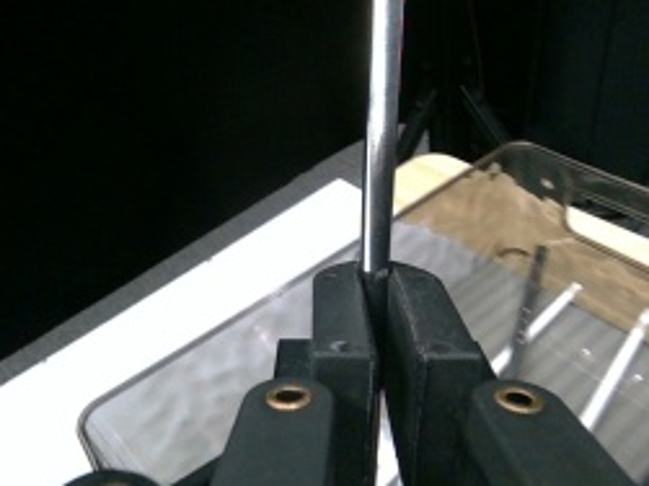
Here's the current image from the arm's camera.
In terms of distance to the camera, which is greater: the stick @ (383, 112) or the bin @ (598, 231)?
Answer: The bin
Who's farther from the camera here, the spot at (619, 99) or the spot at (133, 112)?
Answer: The spot at (619, 99)
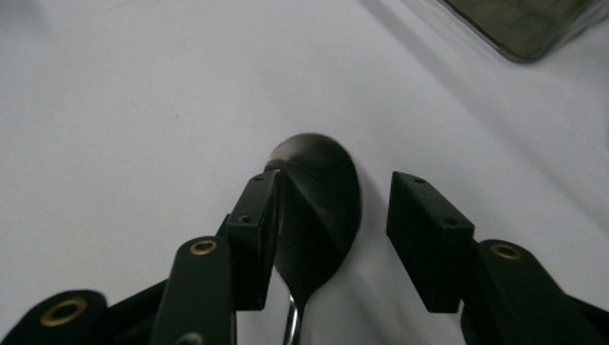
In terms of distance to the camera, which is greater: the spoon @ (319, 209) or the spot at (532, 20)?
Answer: The spot at (532, 20)
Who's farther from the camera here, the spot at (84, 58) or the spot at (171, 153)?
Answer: The spot at (84, 58)
